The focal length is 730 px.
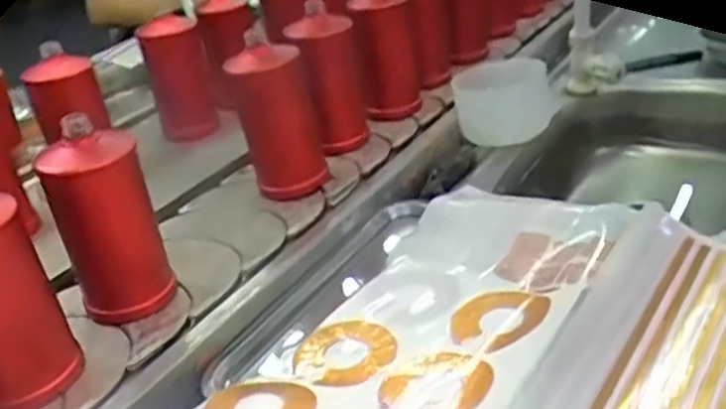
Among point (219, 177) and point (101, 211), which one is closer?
point (101, 211)

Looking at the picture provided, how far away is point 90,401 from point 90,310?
0.422 ft

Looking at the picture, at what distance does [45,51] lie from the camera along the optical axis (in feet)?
3.066

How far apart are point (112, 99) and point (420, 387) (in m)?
1.252

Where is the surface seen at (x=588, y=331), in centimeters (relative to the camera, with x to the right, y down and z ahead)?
(20.1, 11.3, 65.4)

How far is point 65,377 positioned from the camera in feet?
2.016

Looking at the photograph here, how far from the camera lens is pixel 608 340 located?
0.667 m

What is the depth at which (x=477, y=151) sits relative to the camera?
3.209 ft

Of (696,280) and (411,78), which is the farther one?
(411,78)

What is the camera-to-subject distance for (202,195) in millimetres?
912

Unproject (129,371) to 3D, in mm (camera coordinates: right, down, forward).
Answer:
(-202, 144, 634)

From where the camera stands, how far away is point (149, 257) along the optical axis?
68.0cm

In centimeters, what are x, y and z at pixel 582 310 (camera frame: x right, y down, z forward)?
(19.3, 9.3, 64.5)

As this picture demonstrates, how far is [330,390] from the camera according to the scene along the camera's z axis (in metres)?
0.591

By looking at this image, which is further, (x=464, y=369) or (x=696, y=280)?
(x=696, y=280)

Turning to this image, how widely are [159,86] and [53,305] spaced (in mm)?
506

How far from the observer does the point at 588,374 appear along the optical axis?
2.147 ft

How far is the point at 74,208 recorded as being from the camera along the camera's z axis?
2.111 feet

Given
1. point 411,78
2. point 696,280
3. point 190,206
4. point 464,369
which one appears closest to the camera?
point 464,369

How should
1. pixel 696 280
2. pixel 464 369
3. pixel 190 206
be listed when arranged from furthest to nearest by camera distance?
pixel 190 206 → pixel 696 280 → pixel 464 369

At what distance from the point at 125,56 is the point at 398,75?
0.727m

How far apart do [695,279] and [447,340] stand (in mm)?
228

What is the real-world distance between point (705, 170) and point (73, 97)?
0.882 metres
